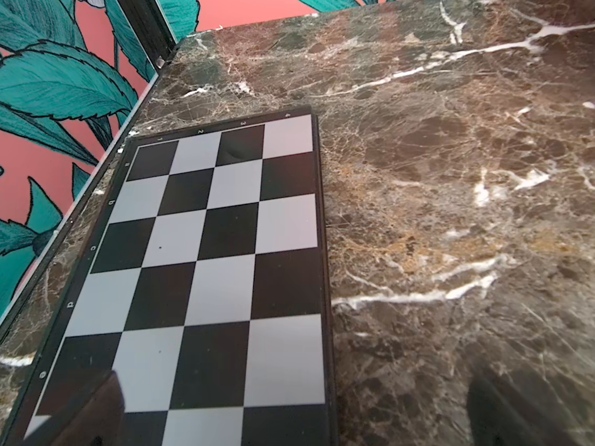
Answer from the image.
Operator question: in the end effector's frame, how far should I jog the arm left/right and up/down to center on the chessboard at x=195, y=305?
Left by 4.7 cm, down by 3.4 cm.
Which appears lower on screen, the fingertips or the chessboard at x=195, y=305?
The fingertips.
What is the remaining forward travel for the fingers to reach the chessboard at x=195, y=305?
6.4 cm.
